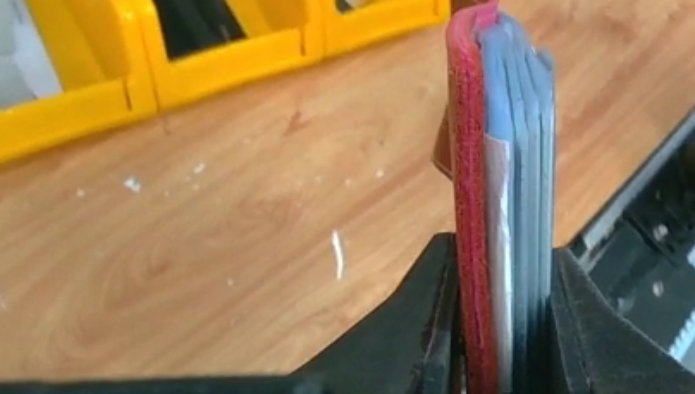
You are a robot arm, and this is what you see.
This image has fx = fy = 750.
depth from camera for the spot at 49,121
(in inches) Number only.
18.1
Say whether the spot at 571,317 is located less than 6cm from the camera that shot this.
no
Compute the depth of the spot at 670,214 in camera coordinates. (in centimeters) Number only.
62.9
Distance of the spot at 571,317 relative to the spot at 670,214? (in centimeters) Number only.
59.1
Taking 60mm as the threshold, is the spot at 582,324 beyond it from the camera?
yes
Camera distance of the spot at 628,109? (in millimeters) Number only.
667
